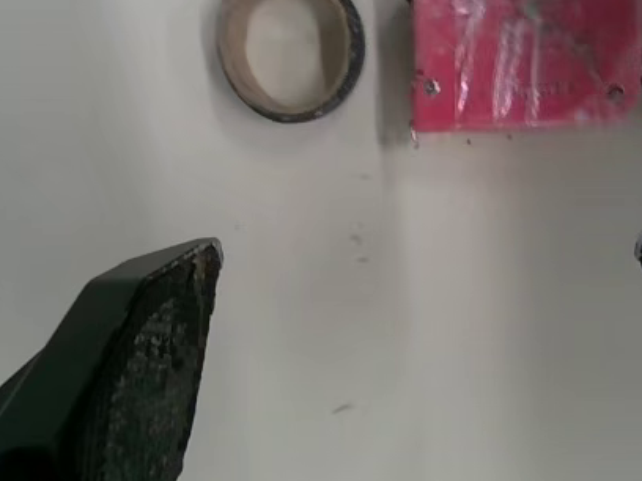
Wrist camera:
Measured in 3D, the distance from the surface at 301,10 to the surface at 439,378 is 10.8 cm.
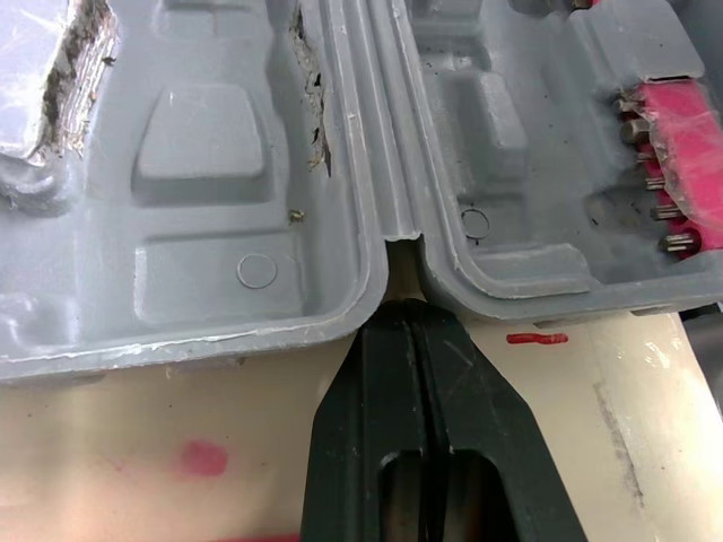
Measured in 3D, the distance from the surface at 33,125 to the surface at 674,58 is 15.4 cm.
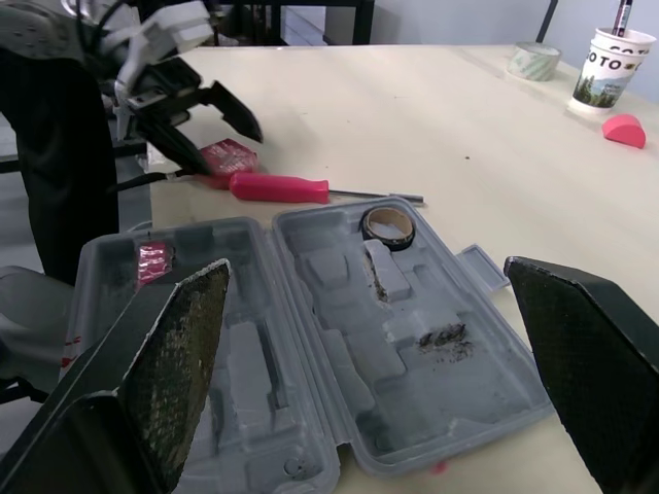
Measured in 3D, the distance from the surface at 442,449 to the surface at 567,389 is 13.5 cm.
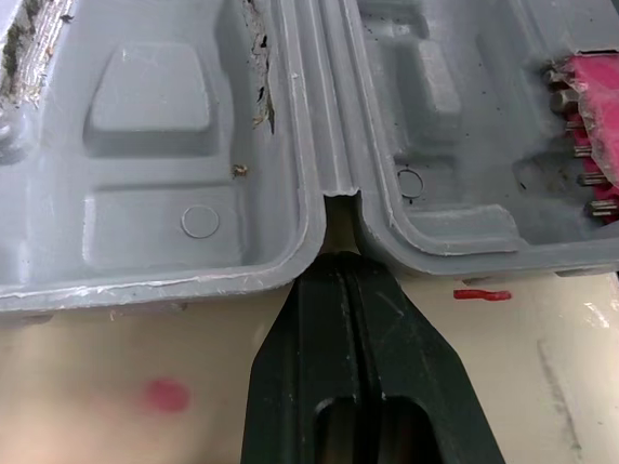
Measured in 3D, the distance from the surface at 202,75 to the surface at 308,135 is 3.5 cm.
